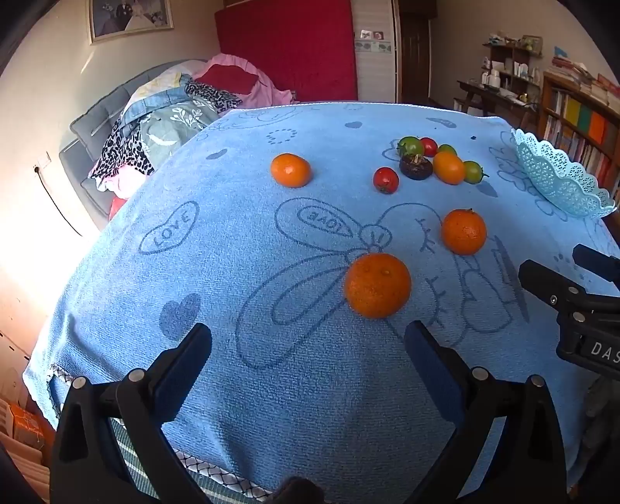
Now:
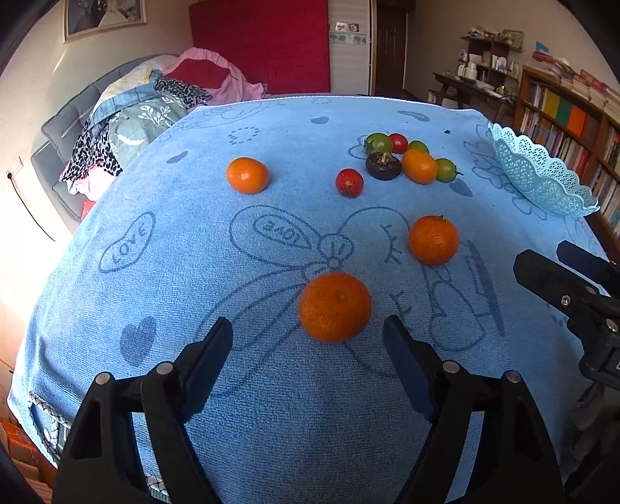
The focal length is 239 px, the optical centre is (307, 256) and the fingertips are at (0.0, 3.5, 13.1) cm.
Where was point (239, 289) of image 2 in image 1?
[286, 269]
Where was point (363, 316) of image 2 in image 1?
[404, 293]
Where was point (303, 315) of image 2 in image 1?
[350, 289]
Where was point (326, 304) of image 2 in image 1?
[373, 278]
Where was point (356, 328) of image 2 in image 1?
[398, 304]
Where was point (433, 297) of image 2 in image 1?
[464, 283]
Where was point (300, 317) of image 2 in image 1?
[345, 294]
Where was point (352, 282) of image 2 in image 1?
[395, 261]
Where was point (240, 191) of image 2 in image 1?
[284, 185]
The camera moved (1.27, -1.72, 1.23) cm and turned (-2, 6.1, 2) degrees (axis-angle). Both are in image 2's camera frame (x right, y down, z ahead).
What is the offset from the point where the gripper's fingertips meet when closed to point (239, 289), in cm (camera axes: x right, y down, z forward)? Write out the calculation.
Same point in image 1: (286, 269)
Lens distortion: small
With the camera's turn undone = (286, 269) rotated by (2, -6.1, -2) degrees = (260, 262)
Parallax in y = 262 − 289 = -27 px
Pixels from centre = 262 − 256 = 6 px
Depth = (focal length × move down − pixels from centre × move ahead) ÷ parallax = (239 × (-1.72) − 6 × 1.23) ÷ (-27) = (-411.08 − 7.38) ÷ (-27) = -418.46 ÷ (-27) = 15.5 cm
Right of the camera ≈ -4.6 cm
Down from the camera ≈ 2.2 cm
From the fingertips = (right, down, depth) − fingertips = (-4.6, 2.2, 15.5) − (0.0, 3.5, 13.1) = (-4.6, -1.3, 2.4) cm
Between the fingers? no
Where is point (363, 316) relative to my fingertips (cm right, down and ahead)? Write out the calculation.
Same point in image 1: (404, 293)
Lens distortion: small
With the camera's turn undone = (404, 293) rotated by (2, -6.1, -2) degrees = (376, 280)
Parallax in y = 280 − 316 = -36 px
Pixels from centre = 280 − 256 = 24 px
Depth = (focal length × move down − pixels from centre × move ahead) ÷ parallax = (239 × (-1.72) − 24 × 1.23) ÷ (-36) = (-411.08 − 29.52) ÷ (-36) = -440.6 ÷ (-36) = 12.2 cm
Right of the camera ≈ 3.0 cm
Down from the camera ≈ 3.2 cm
From the fingertips = (right, down, depth) − fingertips = (3.0, 3.2, 12.2) − (0.0, 3.5, 13.1) = (3.0, -0.3, -0.9) cm
Between the fingers? maybe
